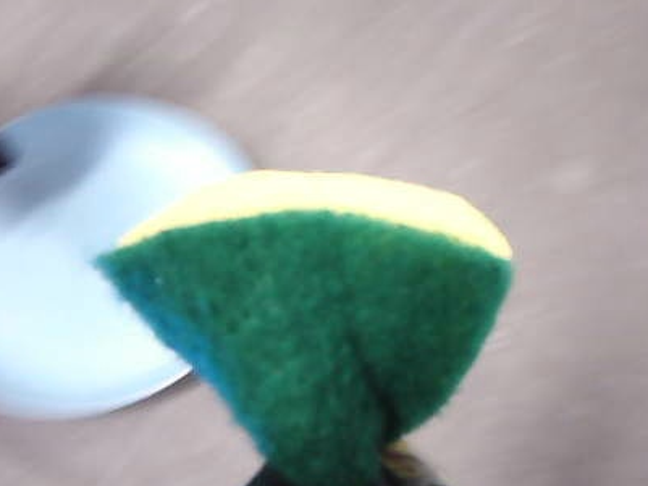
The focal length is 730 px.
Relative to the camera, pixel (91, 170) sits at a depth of forty-nine centimetres.
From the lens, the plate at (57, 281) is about forty-five centimetres away.
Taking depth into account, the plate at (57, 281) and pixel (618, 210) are thirty-six centimetres apart.
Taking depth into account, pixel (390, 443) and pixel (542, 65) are fifty-one centimetres apart.
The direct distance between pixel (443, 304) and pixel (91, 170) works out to forty-three centimetres.
